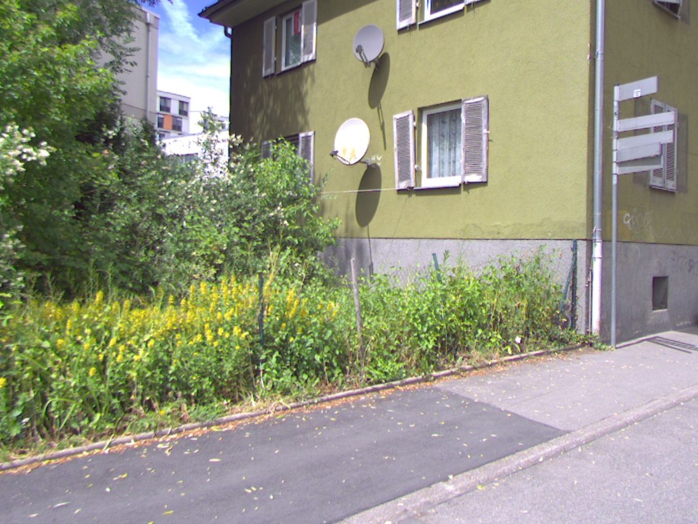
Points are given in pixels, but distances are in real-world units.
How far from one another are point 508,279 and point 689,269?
427cm

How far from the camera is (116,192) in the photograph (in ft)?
25.6

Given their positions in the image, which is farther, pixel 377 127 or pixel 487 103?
pixel 377 127

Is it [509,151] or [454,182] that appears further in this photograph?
[454,182]

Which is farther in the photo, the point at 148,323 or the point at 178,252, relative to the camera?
the point at 178,252

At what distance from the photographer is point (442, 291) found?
6.85 m

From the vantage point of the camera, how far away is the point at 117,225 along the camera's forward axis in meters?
7.76

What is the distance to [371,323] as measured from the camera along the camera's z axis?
6625mm

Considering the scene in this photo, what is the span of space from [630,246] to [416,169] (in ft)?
11.7

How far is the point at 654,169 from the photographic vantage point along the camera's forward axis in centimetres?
934

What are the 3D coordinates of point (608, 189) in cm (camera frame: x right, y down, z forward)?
(361, -97, 849)

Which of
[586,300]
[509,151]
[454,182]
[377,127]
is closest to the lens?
[586,300]

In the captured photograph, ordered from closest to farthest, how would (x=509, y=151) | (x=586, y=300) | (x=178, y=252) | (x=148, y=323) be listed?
(x=148, y=323)
(x=178, y=252)
(x=586, y=300)
(x=509, y=151)

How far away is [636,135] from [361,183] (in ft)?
16.8

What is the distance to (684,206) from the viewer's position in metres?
10.1

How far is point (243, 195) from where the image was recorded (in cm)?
787

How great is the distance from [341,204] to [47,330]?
8.00m

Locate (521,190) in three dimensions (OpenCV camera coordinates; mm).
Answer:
(2528, -1009, 8950)

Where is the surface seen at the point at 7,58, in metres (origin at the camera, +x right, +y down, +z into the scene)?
(-2.98, -1.70, 5.23)

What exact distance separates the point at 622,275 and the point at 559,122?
229 cm

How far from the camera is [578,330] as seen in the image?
819cm

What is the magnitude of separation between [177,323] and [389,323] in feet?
7.67

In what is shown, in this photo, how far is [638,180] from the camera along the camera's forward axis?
905 cm
